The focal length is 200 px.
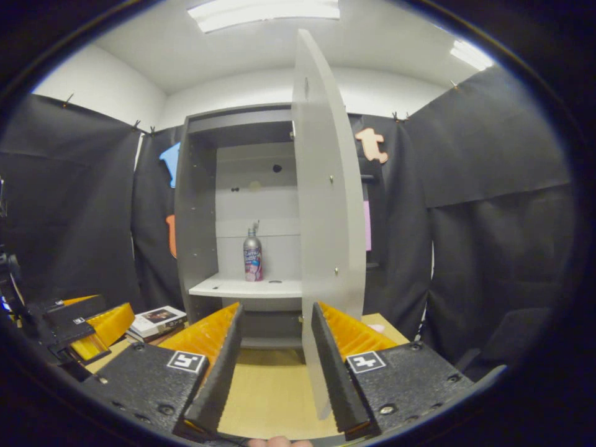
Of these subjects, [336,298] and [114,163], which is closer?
[336,298]

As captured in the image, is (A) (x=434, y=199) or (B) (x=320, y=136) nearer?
(B) (x=320, y=136)

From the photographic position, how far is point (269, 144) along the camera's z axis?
81.6cm

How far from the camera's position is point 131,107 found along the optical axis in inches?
40.16

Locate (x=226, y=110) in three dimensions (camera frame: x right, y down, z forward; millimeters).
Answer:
(-222, -422, 528)

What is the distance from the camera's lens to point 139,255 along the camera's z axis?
37.31 inches

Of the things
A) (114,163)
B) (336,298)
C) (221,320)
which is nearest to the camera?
(221,320)

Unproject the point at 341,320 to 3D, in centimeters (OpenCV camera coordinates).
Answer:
(3.0, 7.2, 11.6)

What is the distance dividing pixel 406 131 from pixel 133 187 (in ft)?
6.076

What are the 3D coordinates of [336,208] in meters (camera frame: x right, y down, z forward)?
(0.035, -0.015, 0.179)

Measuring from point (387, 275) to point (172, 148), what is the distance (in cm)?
162.0

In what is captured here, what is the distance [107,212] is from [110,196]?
0.116 meters

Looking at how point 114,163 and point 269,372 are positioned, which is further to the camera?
point 114,163

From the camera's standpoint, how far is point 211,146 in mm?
735

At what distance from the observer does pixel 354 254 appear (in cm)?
14.6

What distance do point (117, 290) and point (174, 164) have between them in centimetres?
94.2

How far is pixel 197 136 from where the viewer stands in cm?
58.1

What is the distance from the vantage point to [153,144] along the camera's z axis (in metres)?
1.031

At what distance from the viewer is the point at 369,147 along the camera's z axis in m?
1.105

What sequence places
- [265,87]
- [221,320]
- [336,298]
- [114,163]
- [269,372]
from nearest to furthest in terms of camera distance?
[221,320] → [336,298] → [269,372] → [114,163] → [265,87]

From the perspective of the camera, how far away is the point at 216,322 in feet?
0.350

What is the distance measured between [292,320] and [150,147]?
1.463 m

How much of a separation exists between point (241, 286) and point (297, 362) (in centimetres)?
37.9
